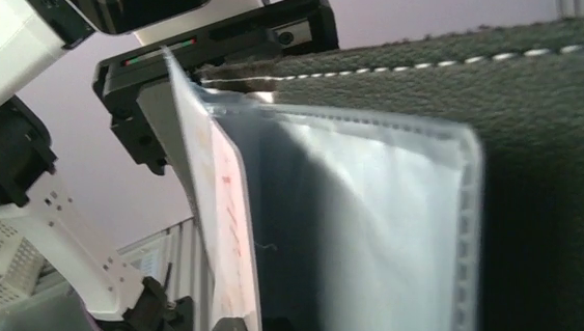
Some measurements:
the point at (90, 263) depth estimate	18.3 inches.
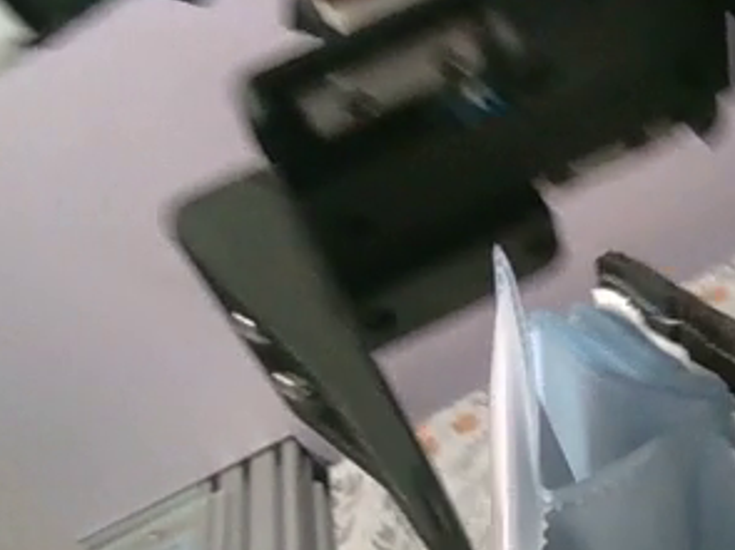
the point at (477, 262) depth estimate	9.3 inches.
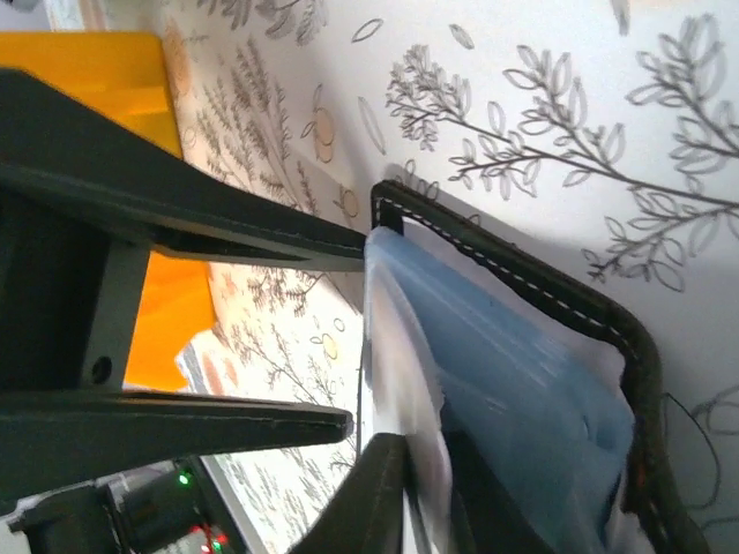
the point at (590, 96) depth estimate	2.6 inches.
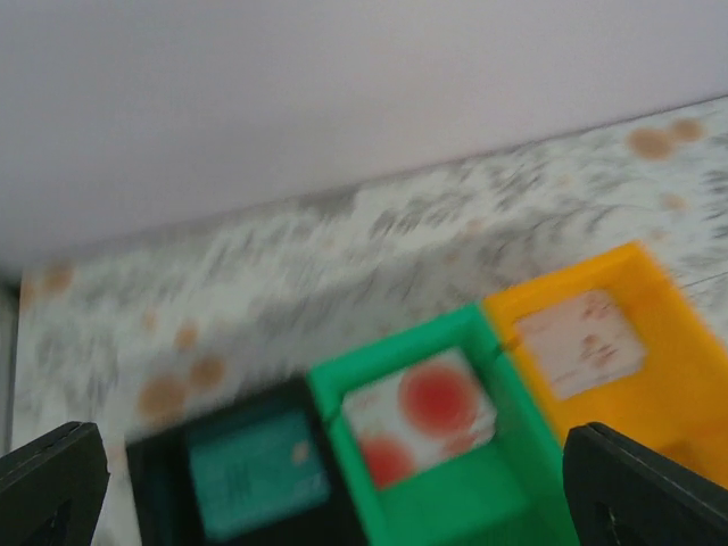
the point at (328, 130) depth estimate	15.7 inches.
